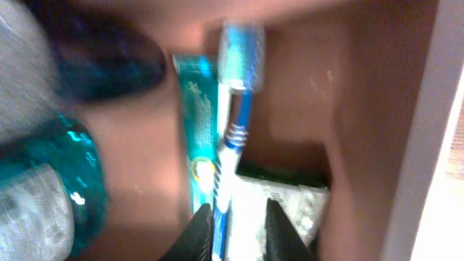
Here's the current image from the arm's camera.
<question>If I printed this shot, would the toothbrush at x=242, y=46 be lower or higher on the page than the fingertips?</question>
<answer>higher</answer>
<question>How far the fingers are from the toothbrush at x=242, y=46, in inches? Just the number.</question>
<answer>3.6</answer>
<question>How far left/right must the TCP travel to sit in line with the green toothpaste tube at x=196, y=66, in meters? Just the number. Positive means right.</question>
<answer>-0.022</answer>
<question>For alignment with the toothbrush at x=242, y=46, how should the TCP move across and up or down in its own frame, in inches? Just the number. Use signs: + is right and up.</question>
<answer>0.3, 2.3</answer>
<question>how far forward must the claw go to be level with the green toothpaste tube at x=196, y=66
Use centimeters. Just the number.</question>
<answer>7.9</answer>
